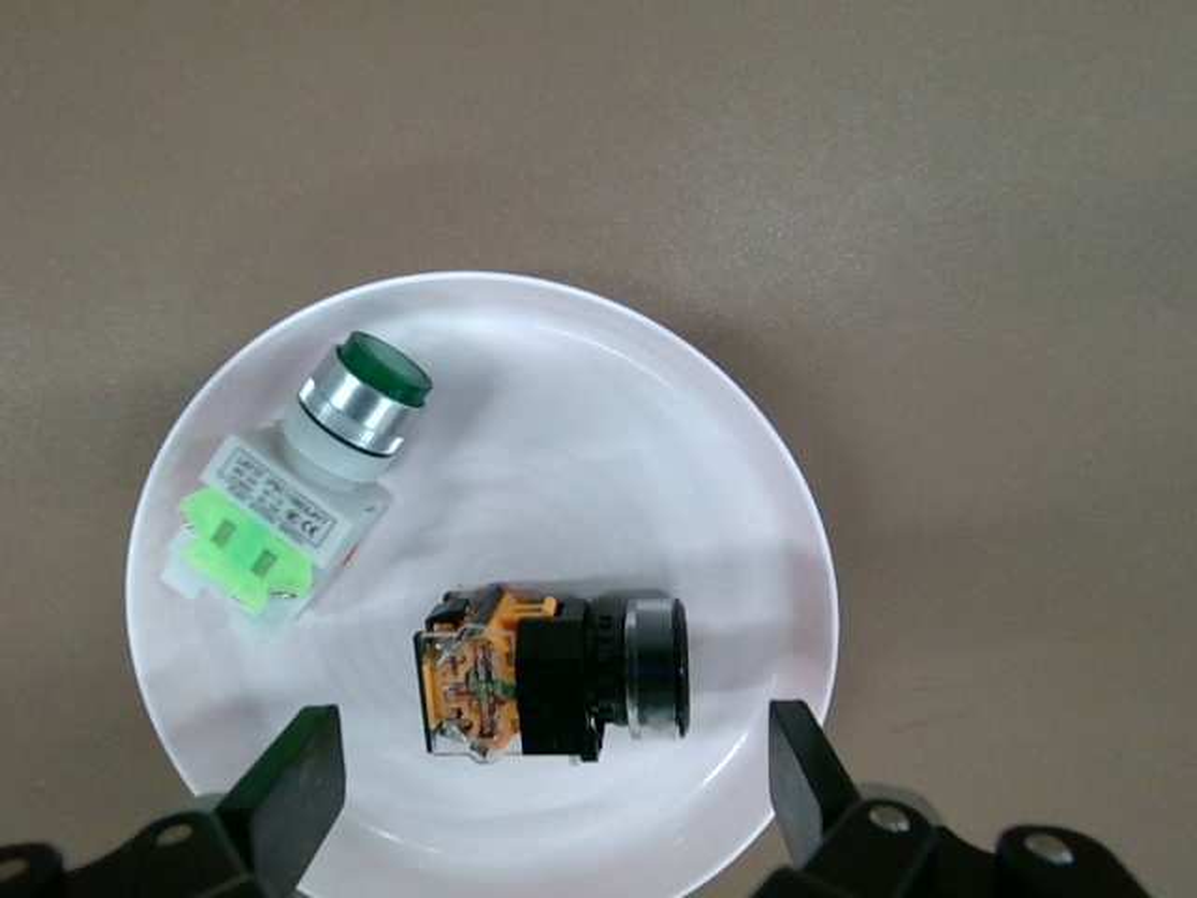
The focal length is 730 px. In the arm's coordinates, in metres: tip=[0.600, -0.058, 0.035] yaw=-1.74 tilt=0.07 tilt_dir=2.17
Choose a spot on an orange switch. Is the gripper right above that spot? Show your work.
Orange switch: pixel (552, 676)
Going straight down, the gripper lands at: (560, 691)
Error right in the picture ≈ -0.002 m
Error up in the picture ≈ 0.004 m
Picture right, in the arm's axes = (cos(yaw), sin(yaw)) = (cos(-1.74), sin(-1.74)) = (-0.168, -0.986)
Picture up, in the arm's axes = (-sin(yaw), cos(yaw)) = (0.986, -0.168)
Move = error right × picture right + error up × picture up = -0.002 × (-0.168, -0.986) + 0.004 × (0.986, -0.168) = (0.004, 0.001) m
Target = tip + move = (0.600, -0.058) + (0.004, 0.001) = (0.604, -0.057) m
Length of the move = √(0.004² + 0.001²) = 0.004 m
Lined up (within 0.02 m)? 0.004 < 0.02, so yes
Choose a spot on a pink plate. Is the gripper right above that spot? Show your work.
Pink plate: pixel (618, 375)
Going straight down, the gripper lands at: (560, 691)
Error right in the picture ≈ 0.014 m
Error up in the picture ≈ 0.074 m
Picture right, in the arm's axes = (cos(yaw), sin(yaw)) = (cos(-1.74), sin(-1.74)) = (-0.168, -0.986)
Picture up, in the arm's axes = (-sin(yaw), cos(yaw)) = (0.986, -0.168)
Move = error right × picture right + error up × picture up = 0.014 × (-0.168, -0.986) + 0.074 × (0.986, -0.168) = (0.071, -0.026) m
Target = tip + move = (0.600, -0.058) + (0.071, -0.026) = (0.671, -0.084) m
Length of the move = √(0.071² + (-0.026)²) = 0.076 m
Lined up (within 0.02 m)? 0.076 ≥ 0.02, so no
